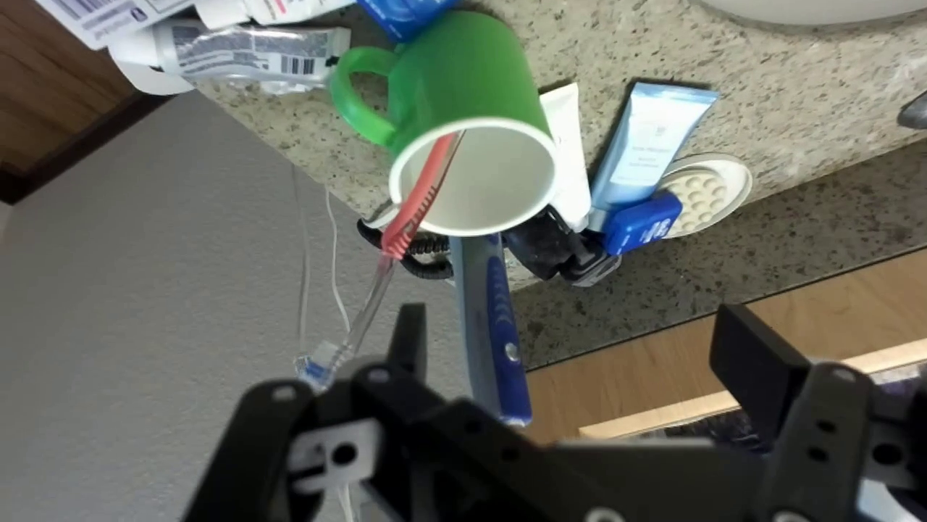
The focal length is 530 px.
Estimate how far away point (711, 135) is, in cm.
35.7
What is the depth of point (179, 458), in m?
0.653
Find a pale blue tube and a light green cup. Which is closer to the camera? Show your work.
Pale blue tube: at (668, 107), depth ≈ 31.8 cm
Light green cup: at (458, 73), depth ≈ 21.6 cm
Depths: 21.6 < 31.8
Answer: light green cup
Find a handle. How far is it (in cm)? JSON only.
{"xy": [365, 59], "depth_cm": 23.0}
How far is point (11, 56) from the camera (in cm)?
110.4
